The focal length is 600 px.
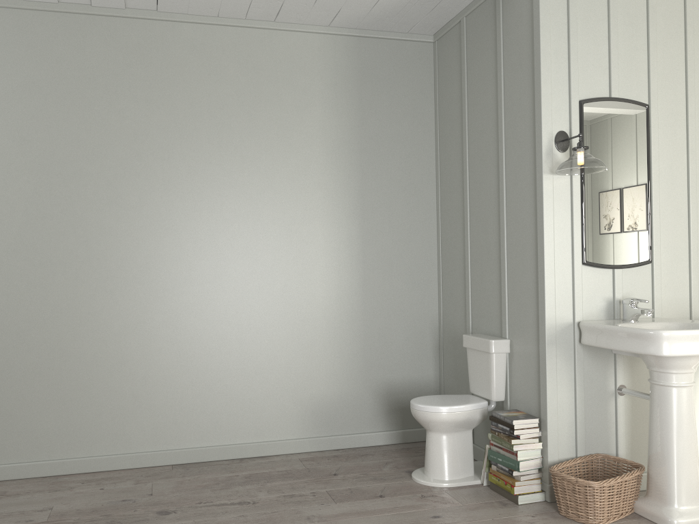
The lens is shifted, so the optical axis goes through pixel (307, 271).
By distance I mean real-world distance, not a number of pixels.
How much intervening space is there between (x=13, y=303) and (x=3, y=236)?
15.4 inches

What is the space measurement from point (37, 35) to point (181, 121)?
94 centimetres

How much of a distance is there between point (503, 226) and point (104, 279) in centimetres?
234

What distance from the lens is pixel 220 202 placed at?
3791 millimetres

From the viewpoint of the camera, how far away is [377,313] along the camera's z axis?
4045mm

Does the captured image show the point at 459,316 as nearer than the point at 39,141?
No

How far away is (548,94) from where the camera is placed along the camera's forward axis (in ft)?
9.90

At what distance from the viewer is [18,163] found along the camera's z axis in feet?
11.5

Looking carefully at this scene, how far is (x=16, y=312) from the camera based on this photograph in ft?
11.5

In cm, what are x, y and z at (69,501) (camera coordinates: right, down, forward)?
(-123, 120, 313)

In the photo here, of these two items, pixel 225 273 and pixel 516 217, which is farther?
pixel 225 273

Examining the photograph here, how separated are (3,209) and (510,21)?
303 centimetres

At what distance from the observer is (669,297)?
126 inches

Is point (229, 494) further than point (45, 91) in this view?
No

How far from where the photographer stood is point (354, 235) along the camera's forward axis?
4008 mm

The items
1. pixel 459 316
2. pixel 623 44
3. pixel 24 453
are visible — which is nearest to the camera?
pixel 623 44

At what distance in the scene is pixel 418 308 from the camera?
162 inches

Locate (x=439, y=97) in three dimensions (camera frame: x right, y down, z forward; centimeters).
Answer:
(90, -118, 409)

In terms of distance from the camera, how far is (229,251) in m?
3.80

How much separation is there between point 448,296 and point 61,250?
2456mm

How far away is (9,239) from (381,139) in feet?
7.87

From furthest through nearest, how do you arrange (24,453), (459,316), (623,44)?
(459,316)
(24,453)
(623,44)

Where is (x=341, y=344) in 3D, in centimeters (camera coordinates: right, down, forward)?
(23, 48, 398)
